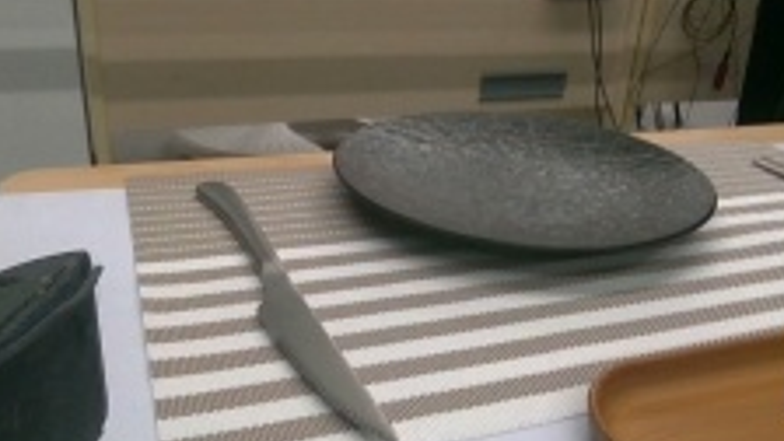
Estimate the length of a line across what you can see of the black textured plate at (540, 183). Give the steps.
True span ≈ 20.0 cm
Opposite edges: (336, 169), (717, 196)
Span in the image = √((717 − 336)² + (196 − 169)²) = 382 px
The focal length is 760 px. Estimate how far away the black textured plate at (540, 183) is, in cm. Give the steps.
Distance from the camera = focal length × true span / span in the image = 760 × 20.0 / 382 = 39.8 cm
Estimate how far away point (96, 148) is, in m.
1.416
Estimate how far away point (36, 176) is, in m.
0.490
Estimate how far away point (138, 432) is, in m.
0.243
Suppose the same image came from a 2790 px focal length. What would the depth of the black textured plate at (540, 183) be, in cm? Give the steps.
Distance from the camera = focal length × true span / span in the image = 2790 × 20.0 / 382 = 146.1 cm
